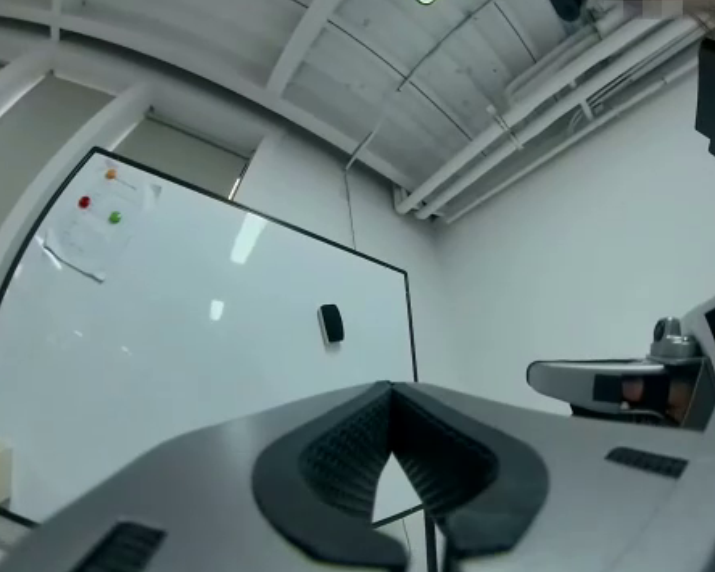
### What's the range from the camera to the spot at pixel (504, 244)? Report lengths in cm. Roughly is fine. Return JSON.
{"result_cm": 152}

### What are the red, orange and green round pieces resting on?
They are on the sheet of paper stuck to the whiteboard.

### Let me know the depth of the spot at pixel (284, 207). Report lengths in cm. Roughly is fine. Return JSON.
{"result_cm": 120}

### Would you say the spot at pixel (235, 150) is behind the spot at pixel (218, 71), depth-wise, from the camera's view? Return JSON.
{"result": true}

### At what distance from the camera does the eraser at (330, 326) appear? Report lengths in cm. Roughly is fine. Return JSON.
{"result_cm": 70}

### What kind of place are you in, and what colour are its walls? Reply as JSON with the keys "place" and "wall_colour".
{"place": "indoor room", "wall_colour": "white"}

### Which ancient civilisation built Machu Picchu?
Machu Picchu was built by the Inca civilisation in the 15th century.

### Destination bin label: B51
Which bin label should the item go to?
The item should go to the bin labelled B51.

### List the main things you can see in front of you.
whiteboard, black eraser, paper, coloured magnets, ceiling pipes, gripper jaws

